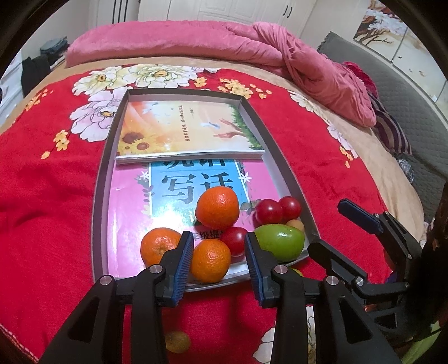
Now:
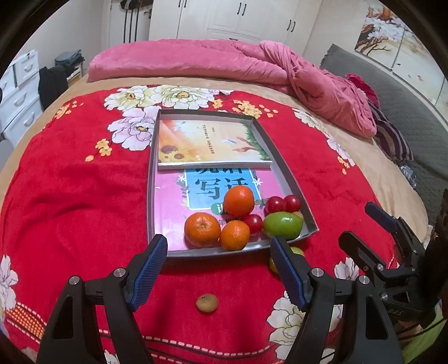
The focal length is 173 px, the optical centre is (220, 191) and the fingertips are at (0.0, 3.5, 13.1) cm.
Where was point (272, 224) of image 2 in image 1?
[265, 241]
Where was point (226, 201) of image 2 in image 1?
[201, 209]
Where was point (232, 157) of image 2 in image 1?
[212, 145]
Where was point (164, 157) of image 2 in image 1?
[124, 148]
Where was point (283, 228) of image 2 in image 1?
[280, 249]
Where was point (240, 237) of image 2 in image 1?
[215, 267]
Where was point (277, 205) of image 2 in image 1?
[271, 212]
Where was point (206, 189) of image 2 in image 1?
[176, 189]
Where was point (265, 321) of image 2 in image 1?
[251, 357]
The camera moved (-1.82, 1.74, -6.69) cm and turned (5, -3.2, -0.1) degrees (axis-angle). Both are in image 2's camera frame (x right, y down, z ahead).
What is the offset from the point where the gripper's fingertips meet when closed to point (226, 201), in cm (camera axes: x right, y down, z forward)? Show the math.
Match in image 1: (201, 209)
Lens distortion: small
Without the rotation = (201, 209) rotated by (-5, 3.2, 0.1) degrees = (211, 224)
Shift in y = 224 - 201 = 23 px
Pixels from centre = 224 - 191 = 33 px
Depth = (focal length × move down - pixels from centre × move ahead) / shift = (173 × 1.74 - 33 × (-6.69)) / 23 = (301.02 - (-220.77)) / 23 = 521.79 / 23 = 22.7 cm
Right of the camera = (x - centre x) × depth / focal length = (226 - 220) × 22.7 / 173 = 0.8 cm
Down from the camera = (y - centre y) × depth / focal length = (201 - 191) × 22.7 / 173 = 1.3 cm
From the fingertips = (right, down, depth) - fingertips = (0.8, 1.3, 22.7) - (0.0, 3.5, 13.1) = (0.8, -2.2, 9.6) cm
Between the fingers? no
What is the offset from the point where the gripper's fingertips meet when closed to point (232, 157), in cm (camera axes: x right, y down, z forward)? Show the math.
Match in image 1: (212, 145)
Lens distortion: small
Without the rotation = (212, 145) rotated by (-5, 3.2, 0.1) degrees = (222, 161)
Shift in x = 222 - 232 = -10 px
Pixels from centre = 222 - 220 = 2 px
Depth = (focal length × move right - pixels from centre × move ahead) / shift = (173 × (-1.82) - 2 × (-6.69)) / (-10) = (-314.86 - (-13.38)) / (-10) = -301.48 / (-10) = 30.1 cm
Right of the camera = (x - centre x) × depth / focal length = (232 - 220) × 30.1 / 173 = 2.1 cm
Down from the camera = (y - centre y) × depth / focal length = (157 - 191) × 30.1 / 173 = -5.9 cm
From the fingertips = (right, down, depth) - fingertips = (2.1, -5.9, 30.1) - (0.0, 3.5, 13.1) = (2.1, -9.4, 17.0) cm
Between the fingers? no
